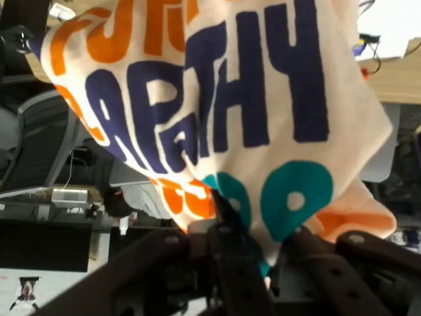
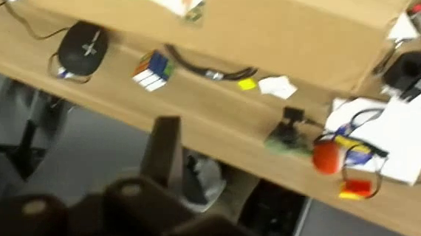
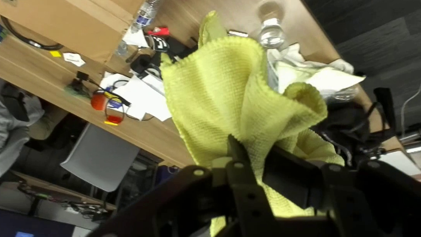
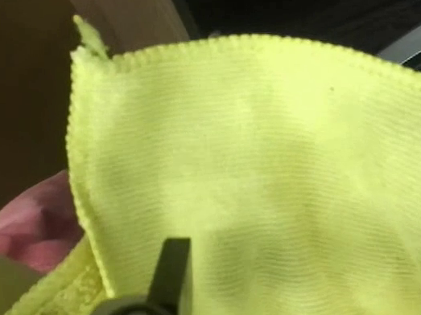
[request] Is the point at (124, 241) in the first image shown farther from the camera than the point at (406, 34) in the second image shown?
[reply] Yes.
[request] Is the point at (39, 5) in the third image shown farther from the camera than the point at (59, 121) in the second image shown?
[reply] No.
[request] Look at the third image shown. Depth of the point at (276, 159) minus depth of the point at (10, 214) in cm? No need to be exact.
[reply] -247
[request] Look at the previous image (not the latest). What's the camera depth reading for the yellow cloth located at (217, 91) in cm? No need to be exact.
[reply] 15
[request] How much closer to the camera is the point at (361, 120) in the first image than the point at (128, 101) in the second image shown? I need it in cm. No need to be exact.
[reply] 129
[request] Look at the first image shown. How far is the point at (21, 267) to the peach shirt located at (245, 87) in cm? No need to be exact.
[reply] 327
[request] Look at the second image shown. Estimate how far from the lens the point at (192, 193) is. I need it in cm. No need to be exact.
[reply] 200
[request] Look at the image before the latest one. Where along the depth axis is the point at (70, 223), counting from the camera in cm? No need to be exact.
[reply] 303
